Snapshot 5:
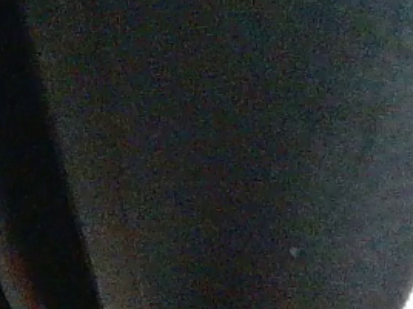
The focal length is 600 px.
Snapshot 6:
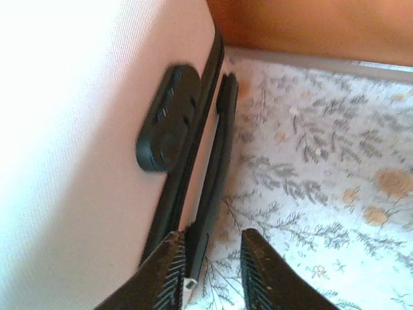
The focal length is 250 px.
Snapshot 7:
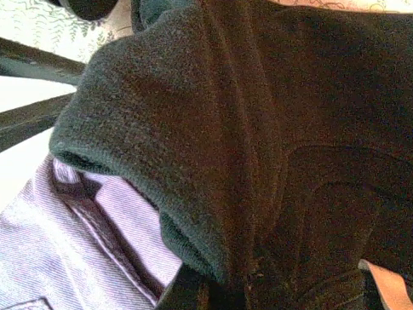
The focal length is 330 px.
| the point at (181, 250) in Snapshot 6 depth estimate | 8 cm |
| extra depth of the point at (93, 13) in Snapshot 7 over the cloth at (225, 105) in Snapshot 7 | 14 cm |
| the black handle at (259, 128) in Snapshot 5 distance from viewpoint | 4 cm |
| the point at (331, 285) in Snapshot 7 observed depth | 18 cm |
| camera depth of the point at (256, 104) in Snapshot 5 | 4 cm |
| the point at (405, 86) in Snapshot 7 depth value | 20 cm |
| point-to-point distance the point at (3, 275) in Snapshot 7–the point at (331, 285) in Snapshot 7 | 21 cm |
